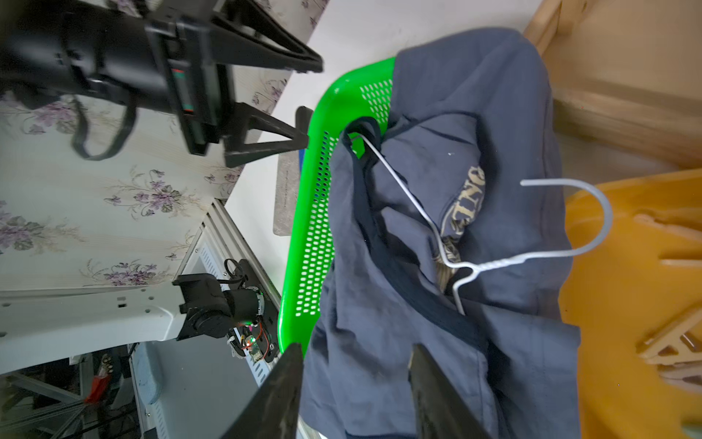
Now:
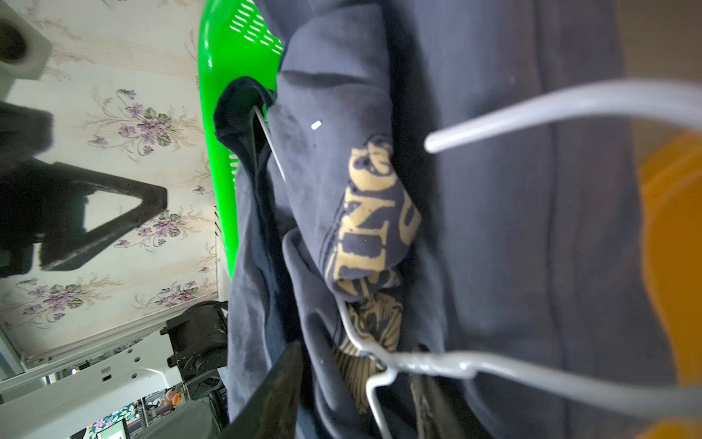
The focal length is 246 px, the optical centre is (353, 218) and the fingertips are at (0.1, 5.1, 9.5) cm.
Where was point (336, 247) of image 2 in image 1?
[456, 203]
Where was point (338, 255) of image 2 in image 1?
[456, 206]
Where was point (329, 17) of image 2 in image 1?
[458, 115]
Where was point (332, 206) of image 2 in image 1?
[457, 186]
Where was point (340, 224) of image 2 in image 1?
[460, 193]
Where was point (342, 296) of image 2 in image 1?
[445, 231]
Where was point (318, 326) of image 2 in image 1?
[428, 244]
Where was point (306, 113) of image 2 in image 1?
[440, 148]
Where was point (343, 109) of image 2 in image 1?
[467, 151]
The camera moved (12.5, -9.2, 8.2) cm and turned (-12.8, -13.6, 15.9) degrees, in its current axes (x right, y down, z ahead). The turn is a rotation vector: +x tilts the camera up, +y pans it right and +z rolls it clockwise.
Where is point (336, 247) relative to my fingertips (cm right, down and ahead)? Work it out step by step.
In image 1: (456, 203)
Lens distortion: small
With the camera's turn undone = (456, 203) rotated by (12.8, 13.6, -15.9) degrees = (523, 97)
Parallax in x = 523 - 336 = 187 px
Pixels from centre = 523 - 353 = 170 px
Depth = (focal length · move right - pixels from centre · move ahead) / parallax = (246 · 12.5 - 170 · 8.2) / 187 = (3075 - 1394) / 187 = 1681 / 187 = 9.0 cm
Right of the camera = (x - centre x) · depth / focal length = (336 - 353) · 9.0 / 246 = -0.6 cm
Down from the camera = (y - centre y) · depth / focal length = (247 - 218) · 9.0 / 246 = 1.1 cm
From the fingertips = (right, down, depth) - fingertips = (-0.6, 1.1, 9.0) - (0.1, 5.1, 9.5) = (-0.7, -4.0, -0.5) cm
Is that point where the fingertips would close? no
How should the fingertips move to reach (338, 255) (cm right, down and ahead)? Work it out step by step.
In image 1: (456, 206)
Lens distortion: small
With the camera's turn undone = (456, 206) rotated by (12.8, 13.6, -15.9) degrees = (524, 100)
Parallax in x = 524 - 338 = 186 px
Pixels from centre = 524 - 353 = 171 px
Depth = (focal length · move right - pixels from centre · move ahead) / parallax = (246 · 12.5 - 171 · 8.2) / 186 = (3075 - 1402.2) / 186 = 1672.8 / 186 = 9.0 cm
Right of the camera = (x - centre x) · depth / focal length = (338 - 353) · 9.0 / 246 = -0.5 cm
Down from the camera = (y - centre y) · depth / focal length = (255 - 218) · 9.0 / 246 = 1.4 cm
From the fingertips = (right, down, depth) - fingertips = (-0.5, 1.4, 9.0) - (0.1, 5.1, 9.5) = (-0.6, -3.7, -0.5) cm
Is that point where the fingertips would close? no
